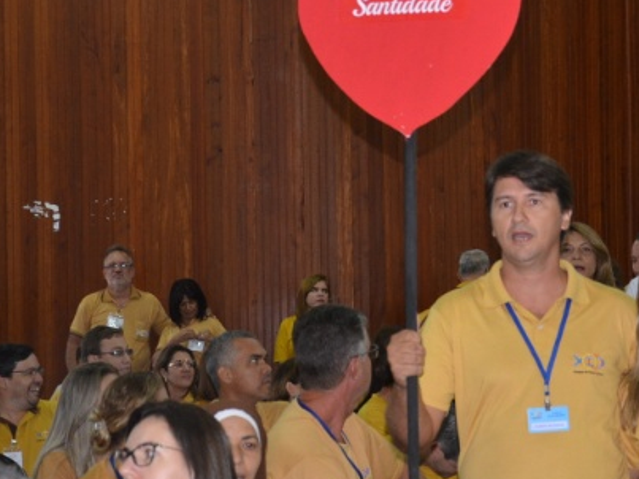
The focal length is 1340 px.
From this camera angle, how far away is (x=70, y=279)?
9.30 metres

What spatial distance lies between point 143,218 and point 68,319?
863 millimetres

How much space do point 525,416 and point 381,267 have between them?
6132 millimetres

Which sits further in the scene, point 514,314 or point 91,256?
point 91,256

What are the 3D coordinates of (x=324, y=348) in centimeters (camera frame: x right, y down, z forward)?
(1, 28, 352)

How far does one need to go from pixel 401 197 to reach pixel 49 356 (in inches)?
104

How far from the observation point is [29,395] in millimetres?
5512

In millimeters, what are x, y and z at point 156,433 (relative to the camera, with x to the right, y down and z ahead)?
(-307, 365, 2583)

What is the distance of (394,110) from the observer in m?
3.44

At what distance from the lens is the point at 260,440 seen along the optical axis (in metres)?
3.29

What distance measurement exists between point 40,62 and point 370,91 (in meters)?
6.29

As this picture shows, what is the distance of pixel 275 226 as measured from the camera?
9.01m

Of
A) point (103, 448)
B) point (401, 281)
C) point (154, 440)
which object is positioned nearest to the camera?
point (154, 440)

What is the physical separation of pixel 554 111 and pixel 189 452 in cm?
702

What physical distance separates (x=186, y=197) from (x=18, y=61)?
154 cm

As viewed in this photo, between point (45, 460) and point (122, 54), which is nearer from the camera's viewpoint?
point (45, 460)

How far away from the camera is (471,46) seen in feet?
11.2

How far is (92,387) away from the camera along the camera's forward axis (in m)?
4.12

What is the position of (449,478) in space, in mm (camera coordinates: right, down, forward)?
(439, 801, 4541)

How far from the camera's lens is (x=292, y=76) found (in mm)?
8930

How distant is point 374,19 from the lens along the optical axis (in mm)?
3467

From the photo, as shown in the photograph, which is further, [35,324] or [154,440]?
[35,324]

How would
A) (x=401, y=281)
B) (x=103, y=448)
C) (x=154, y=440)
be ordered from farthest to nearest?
(x=401, y=281), (x=103, y=448), (x=154, y=440)
